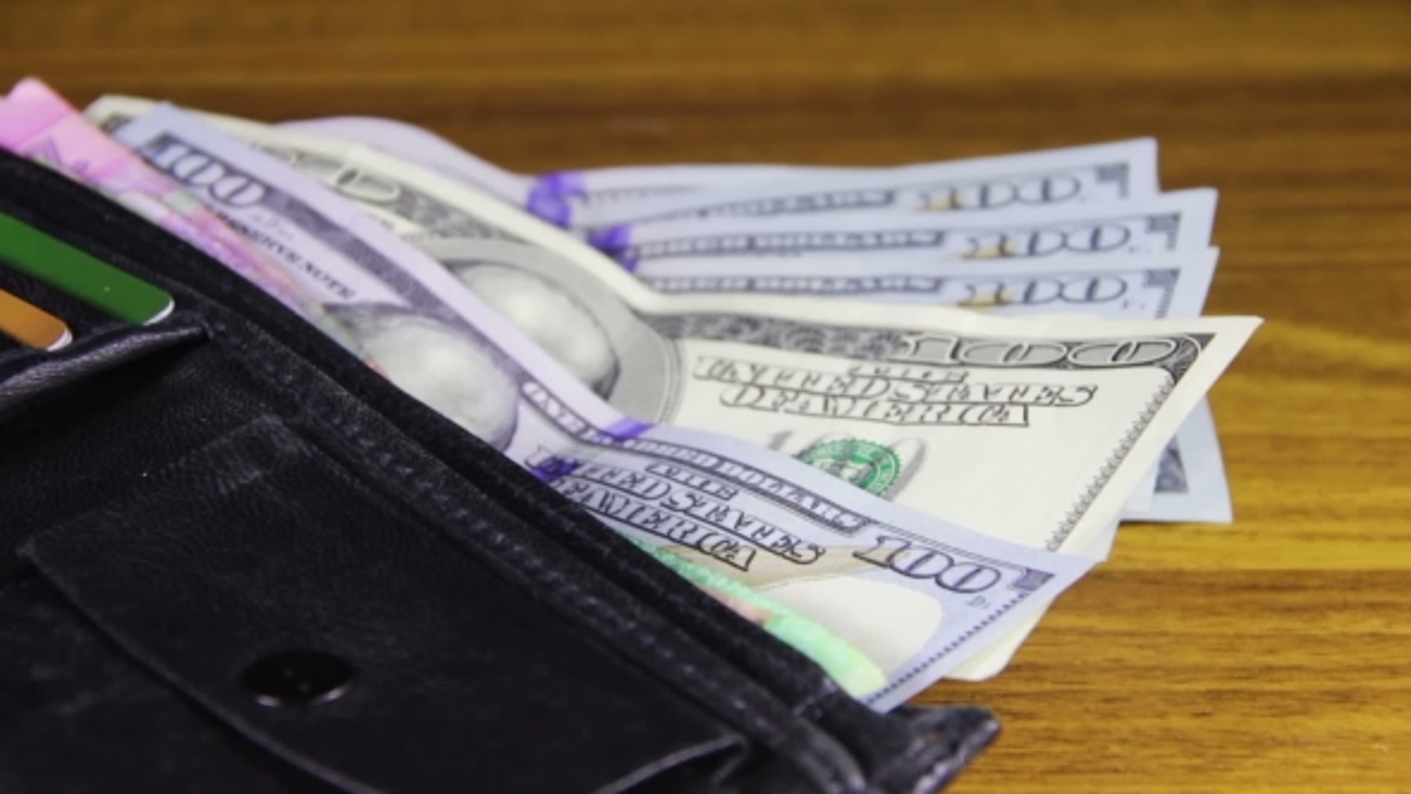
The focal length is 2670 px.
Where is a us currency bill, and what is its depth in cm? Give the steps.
Pixel: (481, 216)
Edges: (108, 101), (1113, 503)
Size in pixels = √((1113 − 108)² + (503 − 101)²) = 1082 px
Real size ≈ 15.5 cm
Distance from the camera = focal length × real size ÷ size in pixels = 2670 × 15.5 ÷ 1082 = 38.2 cm
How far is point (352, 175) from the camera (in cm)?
38.6
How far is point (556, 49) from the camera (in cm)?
42.6
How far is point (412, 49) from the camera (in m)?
0.427
